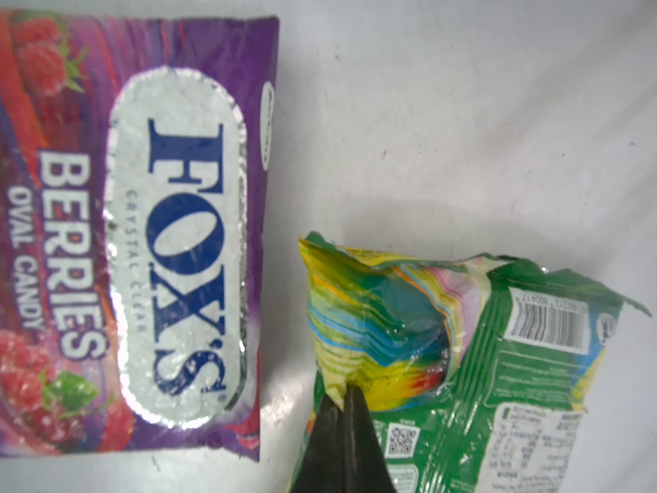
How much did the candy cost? I can't tell its price from the photo.
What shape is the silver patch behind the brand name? A rounded, elongated oval.
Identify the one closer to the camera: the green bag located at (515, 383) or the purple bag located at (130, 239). purple bag
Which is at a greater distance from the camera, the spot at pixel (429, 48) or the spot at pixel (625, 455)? spot at pixel (625, 455)
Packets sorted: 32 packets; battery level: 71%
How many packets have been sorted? 32 packets
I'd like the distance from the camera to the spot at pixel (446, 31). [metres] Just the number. 0.098
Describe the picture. Two shiny candy or snack packets, one purple and one mostly green, lie on a whitish surface, with a dark gripper reaching in from the bottom edge.
